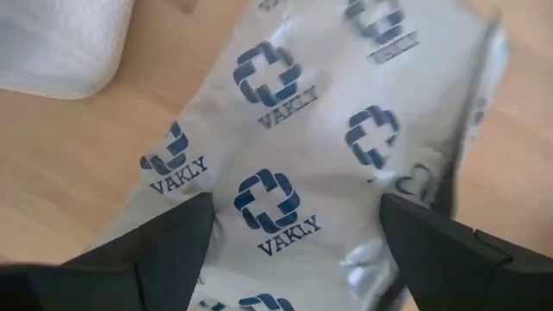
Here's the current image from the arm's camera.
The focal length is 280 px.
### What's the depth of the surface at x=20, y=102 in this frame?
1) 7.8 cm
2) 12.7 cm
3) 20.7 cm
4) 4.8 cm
2

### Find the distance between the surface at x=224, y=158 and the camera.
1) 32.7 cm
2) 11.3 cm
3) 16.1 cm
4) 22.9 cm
2

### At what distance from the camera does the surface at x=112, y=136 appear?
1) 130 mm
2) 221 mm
1

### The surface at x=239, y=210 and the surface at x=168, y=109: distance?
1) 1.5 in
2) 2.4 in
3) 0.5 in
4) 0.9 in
2

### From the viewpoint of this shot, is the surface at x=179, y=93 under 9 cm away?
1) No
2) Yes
1

